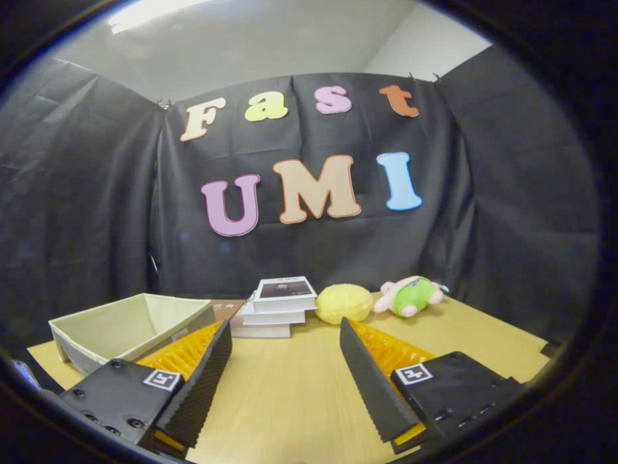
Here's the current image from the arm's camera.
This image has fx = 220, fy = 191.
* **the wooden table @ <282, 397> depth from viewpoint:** 28.3 cm
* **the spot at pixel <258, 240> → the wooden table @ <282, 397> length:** 88.8 cm
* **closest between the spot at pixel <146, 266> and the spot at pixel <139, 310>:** the spot at pixel <139, 310>
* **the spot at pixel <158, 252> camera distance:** 108.3 cm
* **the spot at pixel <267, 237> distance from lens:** 108.7 cm
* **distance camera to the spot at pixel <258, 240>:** 109.2 cm
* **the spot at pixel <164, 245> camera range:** 108.4 cm
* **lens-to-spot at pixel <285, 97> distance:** 107.9 cm
